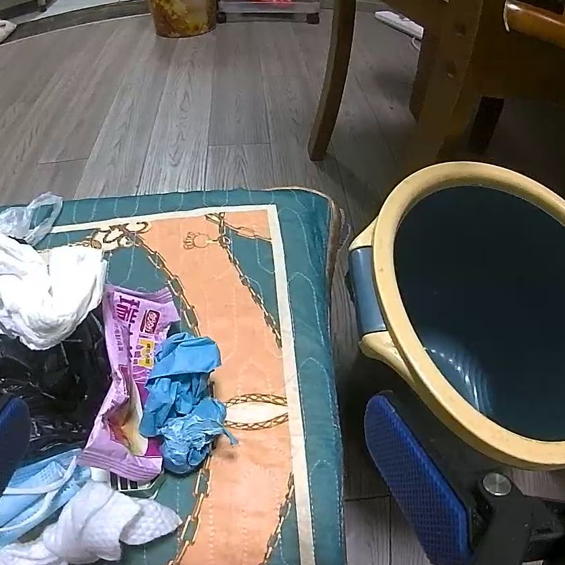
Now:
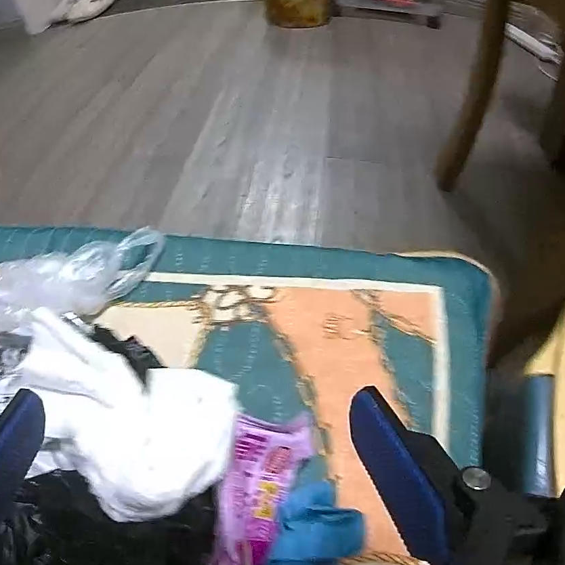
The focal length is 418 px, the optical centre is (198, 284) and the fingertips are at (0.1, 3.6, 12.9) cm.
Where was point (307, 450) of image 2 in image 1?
[173, 315]
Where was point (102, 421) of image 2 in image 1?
[19, 285]
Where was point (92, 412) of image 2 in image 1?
[12, 281]
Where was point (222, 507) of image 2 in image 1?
[107, 340]
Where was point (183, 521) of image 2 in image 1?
[76, 338]
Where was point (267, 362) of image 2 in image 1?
[144, 271]
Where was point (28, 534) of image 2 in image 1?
out of view
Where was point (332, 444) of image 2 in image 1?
[197, 319]
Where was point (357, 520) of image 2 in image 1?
[211, 344]
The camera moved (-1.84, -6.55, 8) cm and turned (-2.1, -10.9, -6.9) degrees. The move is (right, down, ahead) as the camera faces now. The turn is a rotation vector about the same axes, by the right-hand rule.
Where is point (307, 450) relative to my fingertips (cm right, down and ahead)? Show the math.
In image 1: (173, 315)
Lens distortion: too large to triangulate
Estimated depth ≈ 17.6 cm
Right of the camera ≈ 5.0 cm
Down from the camera ≈ 7.6 cm
Offset = (right, down, depth) − fingertips = (5.0, 7.6, 17.6) − (0.1, 3.6, 12.9) = (4.9, 4.0, 4.7) cm
If I closed now, would that point be between the fingertips? no
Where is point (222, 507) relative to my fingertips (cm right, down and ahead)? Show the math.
In image 1: (107, 340)
Lens distortion: too large to triangulate
Estimated depth ≈ 13.6 cm
Right of the camera ≈ 0.9 cm
Down from the camera ≈ 8.1 cm
Offset = (right, down, depth) − fingertips = (0.9, 8.1, 13.6) − (0.1, 3.6, 12.9) = (0.8, 4.5, 0.7) cm
If I closed now, would that point be between the fingertips? no
